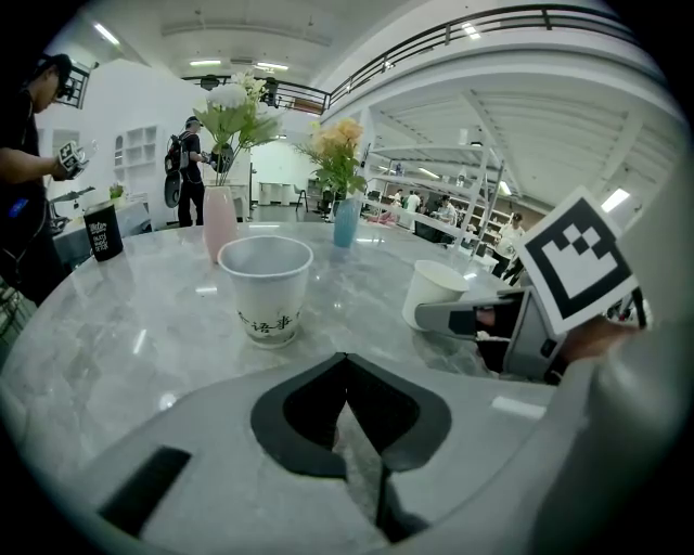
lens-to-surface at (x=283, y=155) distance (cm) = 389
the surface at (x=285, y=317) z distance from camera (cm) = 12
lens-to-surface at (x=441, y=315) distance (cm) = 13
